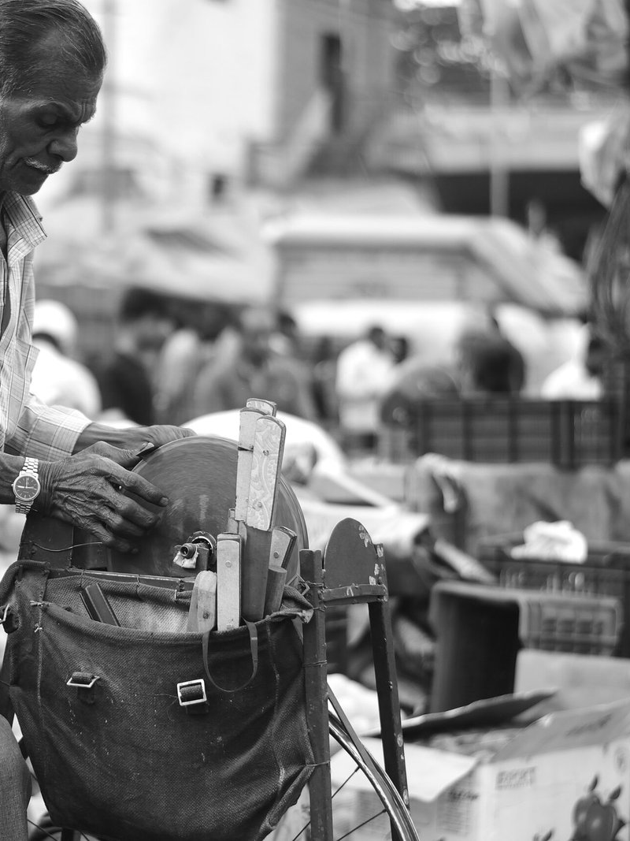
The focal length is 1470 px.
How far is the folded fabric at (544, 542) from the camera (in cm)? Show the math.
Opposite edges: (510, 550), (587, 556)
Real size: about 27.6 cm
Size in pixels = sqrt((587 - 510)^2 + (556 - 550)^2) = 77 px
Distance = focal length * real size / size in pixels = 1470 * 27.6 / 77 = 526.9 cm
